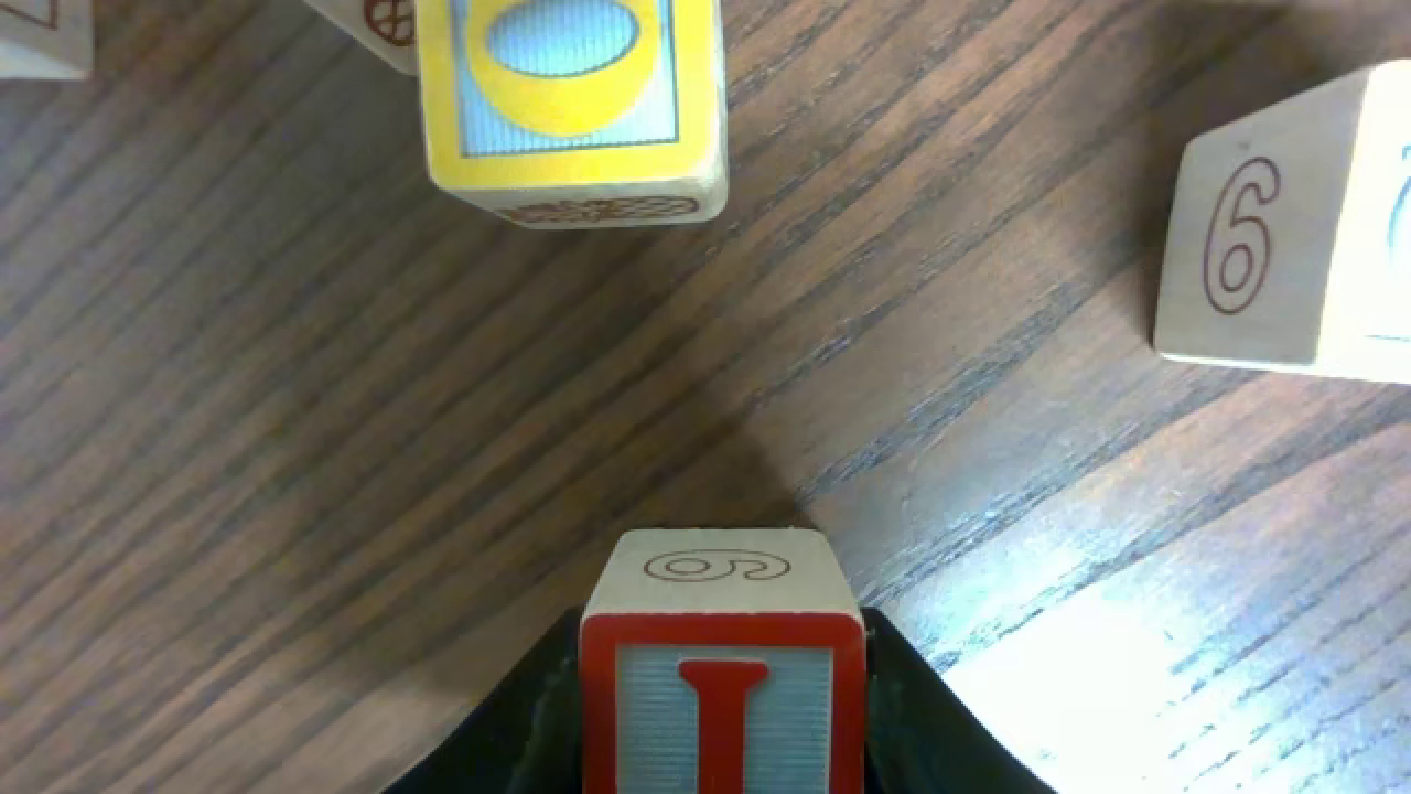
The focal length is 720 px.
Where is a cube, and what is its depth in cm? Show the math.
Location: (569, 84)
Edges: (424, 114), (724, 114)
Size in the image = 724 - 424 = 300 px
True size: about 3.0 cm
Depth = focal length * true size / size in the image = 720 * 3.0 / 300 = 7.2 cm
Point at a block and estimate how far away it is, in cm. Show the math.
Location: (722, 636)
Edges: (580, 661), (865, 661)
Size in the image = 865 - 580 = 285 px
True size: about 2.9 cm
Depth = focal length * true size / size in the image = 720 * 2.9 / 285 = 7.3 cm
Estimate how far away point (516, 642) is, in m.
0.108
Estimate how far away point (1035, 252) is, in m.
0.099
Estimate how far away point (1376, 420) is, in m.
0.099
